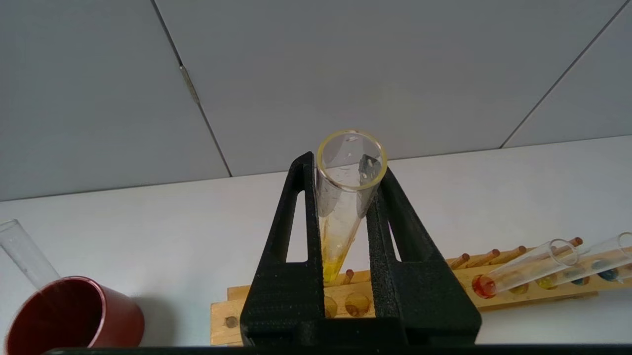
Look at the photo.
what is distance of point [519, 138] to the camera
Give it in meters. 0.464 m
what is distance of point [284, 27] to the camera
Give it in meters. 0.269 m
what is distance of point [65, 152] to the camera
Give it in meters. 0.372 m
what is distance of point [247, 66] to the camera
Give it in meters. 0.299 m
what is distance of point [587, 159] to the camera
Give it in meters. 0.470 m
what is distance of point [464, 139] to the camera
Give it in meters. 0.450 m
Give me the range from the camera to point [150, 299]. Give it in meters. 0.376 m
